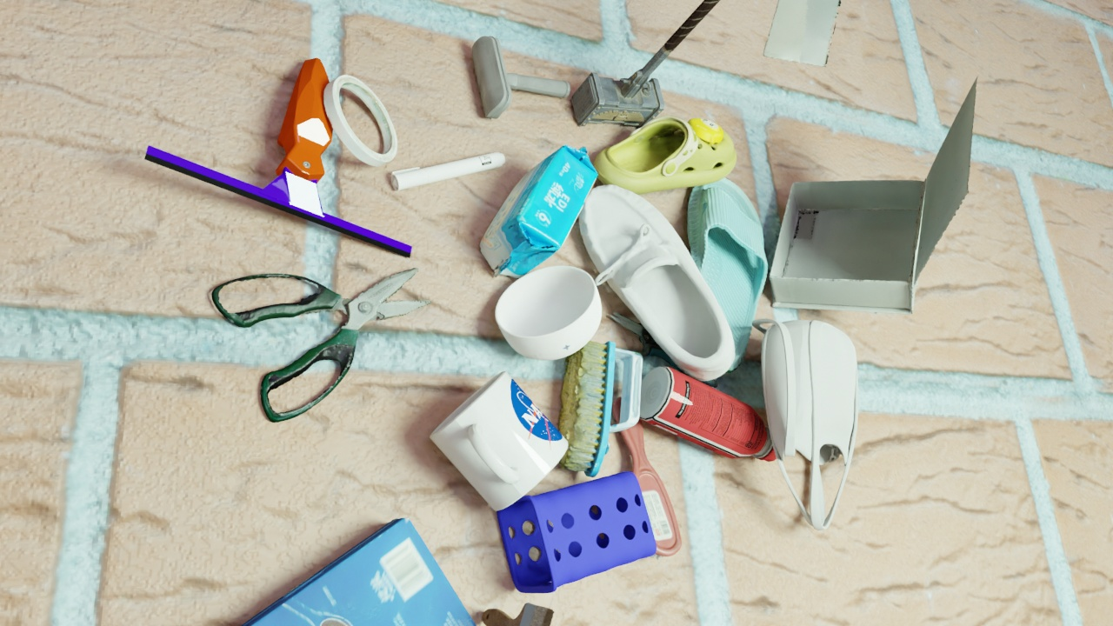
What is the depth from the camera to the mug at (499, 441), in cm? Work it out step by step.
Opposite edges: (464, 401), (537, 484)
True span across the view ~ 9.9 cm
Apparent span = sqrt((537 - 464)**2 + (484 - 401)**2) = 111 px
Focal length ~ 800 px
Distance from the camera = focal length * true span / apparent span = 800 * 9.9 / 111 = 71.4 cm
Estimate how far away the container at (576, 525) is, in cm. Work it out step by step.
Opposite edges: (505, 554), (649, 515)
True span across the view ~ 13.8 cm
Apparent span = sqrt((649 - 505)**2 + (554 - 515)**2) = 149 px
Distance from the camera = focal length * true span / apparent span = 800 * 13.8 / 149 = 74.1 cm
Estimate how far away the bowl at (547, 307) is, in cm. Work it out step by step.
Opposite edges: (494, 312), (602, 312)
True span across the view ~ 10.8 cm
Apparent span = 602 - 494 = 108 px
Distance from the camera = focal length * true span / apparent span = 800 * 10.8 / 108 = 80.0 cm
